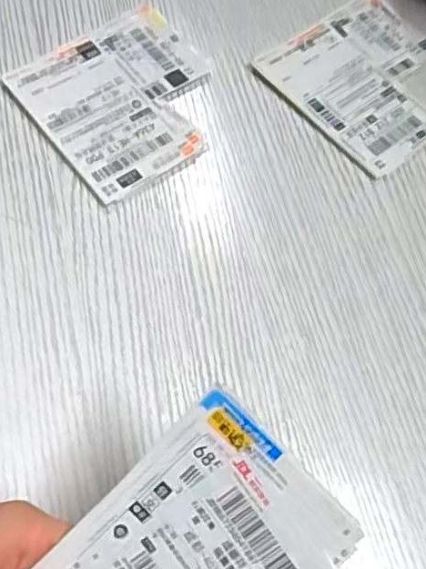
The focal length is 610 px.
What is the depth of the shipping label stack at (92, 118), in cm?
43.4
